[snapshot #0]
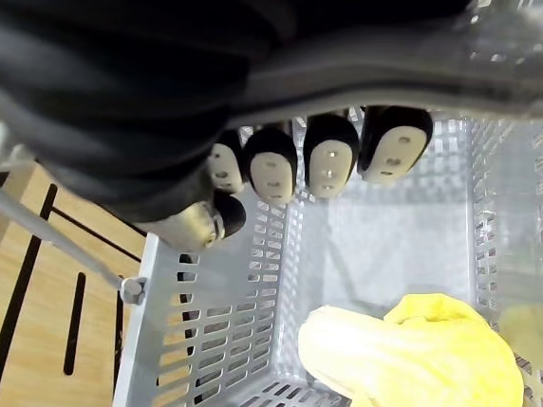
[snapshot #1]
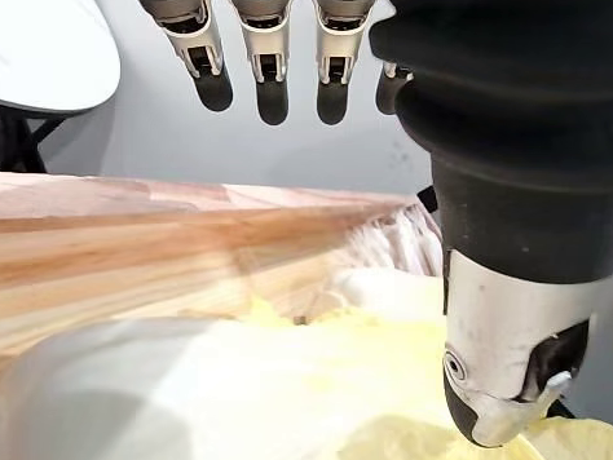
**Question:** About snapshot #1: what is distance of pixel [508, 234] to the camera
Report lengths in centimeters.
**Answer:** around 7.3 cm

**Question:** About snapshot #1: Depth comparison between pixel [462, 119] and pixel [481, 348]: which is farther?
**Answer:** pixel [481, 348]

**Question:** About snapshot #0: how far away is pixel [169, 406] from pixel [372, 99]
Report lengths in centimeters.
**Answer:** around 24.4 cm

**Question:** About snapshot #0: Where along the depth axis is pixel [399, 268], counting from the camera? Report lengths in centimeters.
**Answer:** around 30.7 cm

